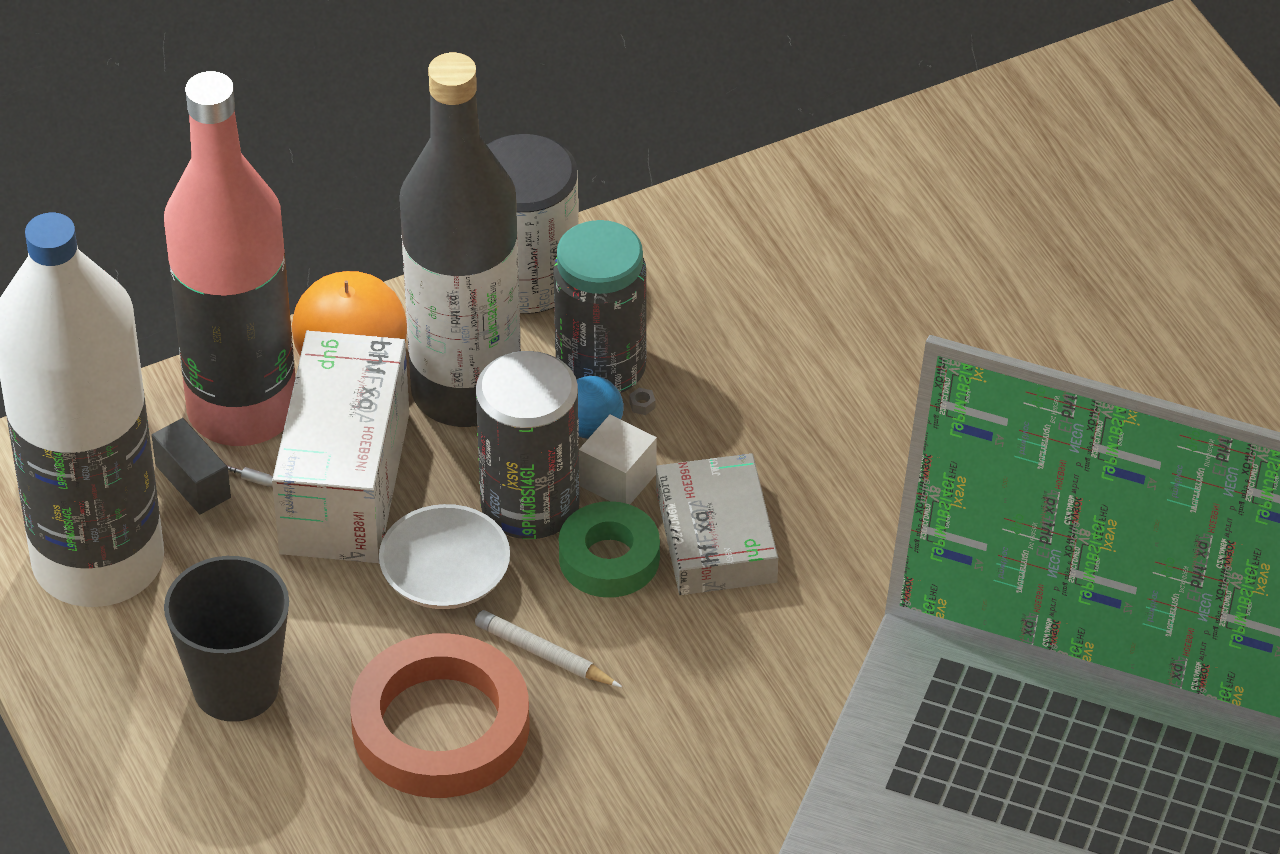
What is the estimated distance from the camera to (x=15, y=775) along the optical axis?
3.712m

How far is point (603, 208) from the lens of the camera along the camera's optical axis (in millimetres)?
3093

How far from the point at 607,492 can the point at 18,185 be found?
4.639 feet

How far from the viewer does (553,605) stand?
9.370 ft

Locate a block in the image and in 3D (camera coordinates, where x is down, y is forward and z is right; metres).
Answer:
(191, 466), at (0.026, 2.890, -0.297)

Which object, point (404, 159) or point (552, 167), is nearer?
point (552, 167)

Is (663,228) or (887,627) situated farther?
(663,228)

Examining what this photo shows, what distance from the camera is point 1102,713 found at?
9.125ft

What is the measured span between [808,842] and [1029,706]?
0.179 meters

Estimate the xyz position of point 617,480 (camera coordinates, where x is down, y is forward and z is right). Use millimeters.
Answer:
(36, 2893, -15)

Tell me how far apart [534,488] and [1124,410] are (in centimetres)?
40.5

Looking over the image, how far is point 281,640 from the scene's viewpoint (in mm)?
2753

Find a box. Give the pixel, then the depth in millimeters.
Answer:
(716, 524), 2866 millimeters

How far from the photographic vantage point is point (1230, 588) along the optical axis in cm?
272.9

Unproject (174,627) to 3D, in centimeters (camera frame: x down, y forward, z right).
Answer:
(12.6, 273.4, -29.2)

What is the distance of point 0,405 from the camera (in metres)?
3.988

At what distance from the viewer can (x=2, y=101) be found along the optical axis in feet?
13.934

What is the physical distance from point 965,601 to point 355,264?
140.6 cm

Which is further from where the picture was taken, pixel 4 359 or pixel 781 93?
pixel 781 93
